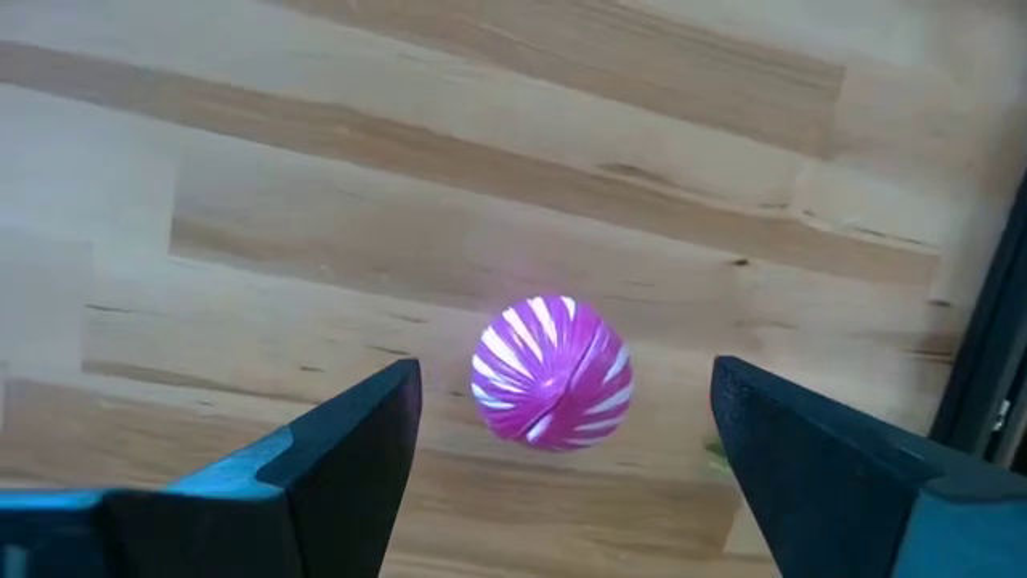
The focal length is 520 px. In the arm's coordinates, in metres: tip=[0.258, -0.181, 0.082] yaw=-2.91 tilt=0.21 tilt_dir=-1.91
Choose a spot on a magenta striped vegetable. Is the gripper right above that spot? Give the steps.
Magenta striped vegetable: at (551, 363)
Spot straight below the gripper: (531, 319)
Gap right in the picture ≈ 0.005 m
Gap up in the picture ≈ -0.012 m
Picture right, in the arm's axes = (cos(yaw), sin(yaw)) = (cos(-2.91), sin(-2.91)) = (-0.973, -0.230)
Picture up, in the arm's axes = (-sin(yaw), cos(yaw)) = (0.230, -0.973)
Move = gap right × picture right + gap up × picture up = 0.005 × (-0.973, -0.230) + (-0.012) × (0.230, -0.973) = (-0.008, 0.011) m
Target = tip + move = (0.258, -0.181) + (-0.008, 0.011) = (0.250, -0.170) m
Length of the move = √((-0.008)² + 0.011²) = 0.014 m
Lined up (within 0.02 m)? 0.014 < 0.02, so yes
